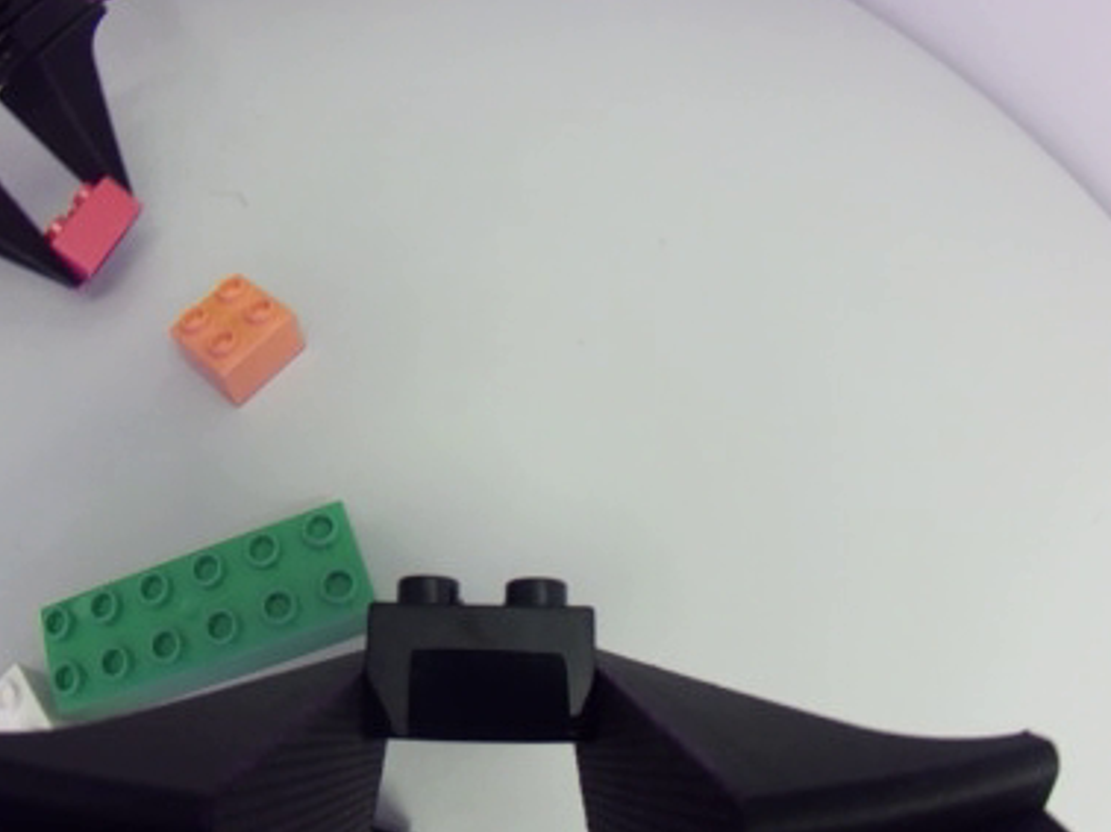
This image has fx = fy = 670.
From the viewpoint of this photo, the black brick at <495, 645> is 10 centimetres away.
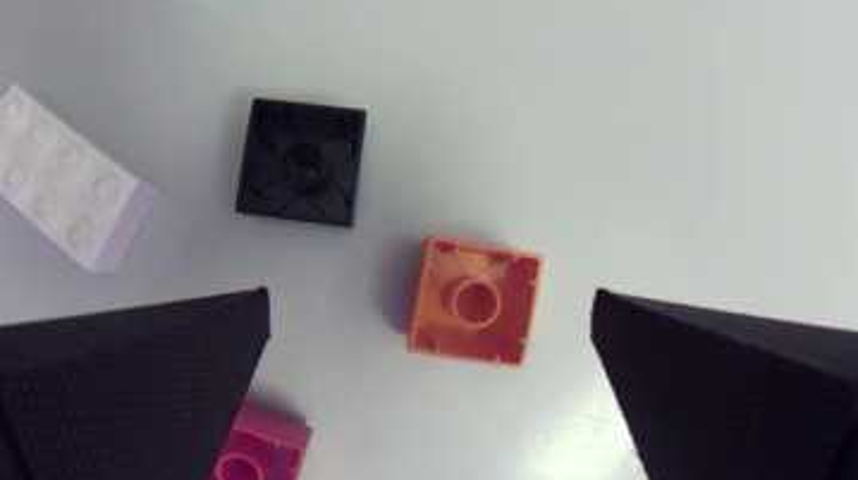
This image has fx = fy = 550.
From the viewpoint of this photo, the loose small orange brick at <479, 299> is 14 centimetres away.
